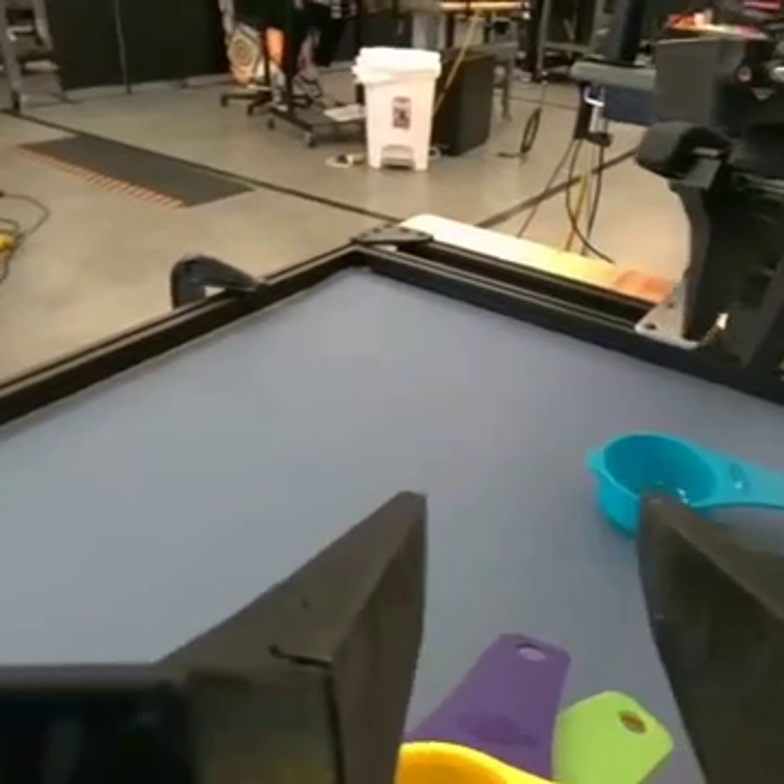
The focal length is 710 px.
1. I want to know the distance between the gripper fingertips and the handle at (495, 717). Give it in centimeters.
Roughly 13.7 cm
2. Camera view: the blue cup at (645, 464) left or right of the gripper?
Right
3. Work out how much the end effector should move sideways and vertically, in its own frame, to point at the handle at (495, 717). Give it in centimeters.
Left by 0.2 cm; down by 11.3 cm
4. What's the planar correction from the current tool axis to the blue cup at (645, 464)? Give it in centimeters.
Right by 9.0 cm; down by 11.9 cm
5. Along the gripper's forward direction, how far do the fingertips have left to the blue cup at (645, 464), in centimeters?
Roughly 27.4 cm
